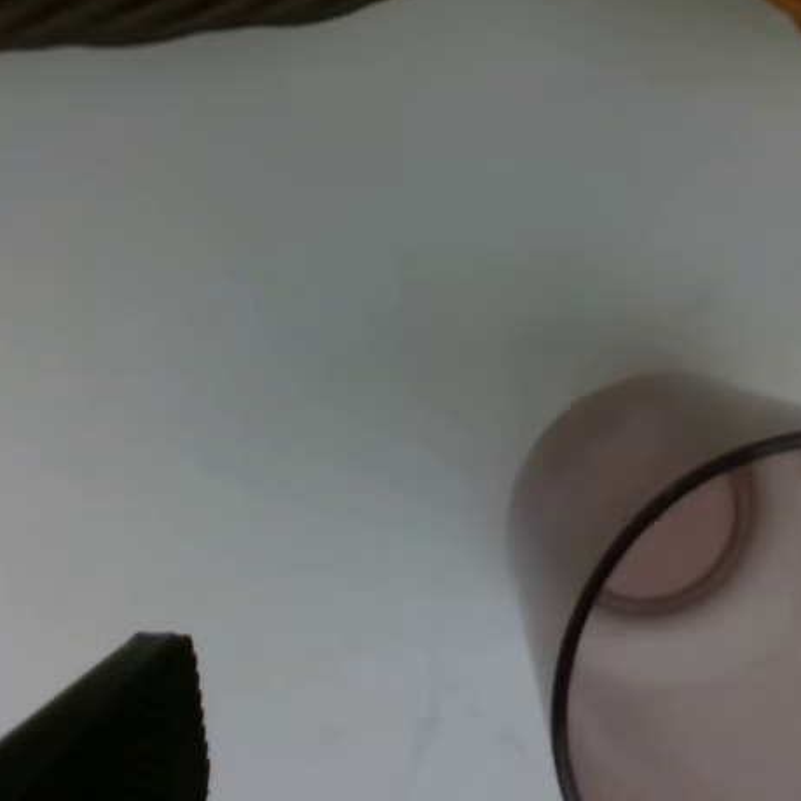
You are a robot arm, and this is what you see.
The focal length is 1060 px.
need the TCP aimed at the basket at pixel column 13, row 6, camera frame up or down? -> up
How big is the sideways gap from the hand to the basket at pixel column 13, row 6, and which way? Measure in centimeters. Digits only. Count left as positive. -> +9
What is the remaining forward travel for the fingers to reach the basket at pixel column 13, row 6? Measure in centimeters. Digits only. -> 10
